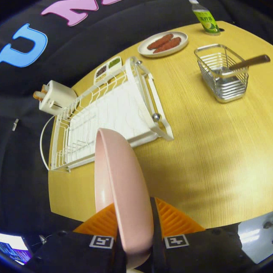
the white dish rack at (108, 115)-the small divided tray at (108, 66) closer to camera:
the white dish rack
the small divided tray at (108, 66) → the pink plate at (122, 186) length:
58.0 cm
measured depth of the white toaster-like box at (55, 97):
47.1 cm
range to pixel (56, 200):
48.7 cm
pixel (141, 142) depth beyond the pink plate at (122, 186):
21.8 cm
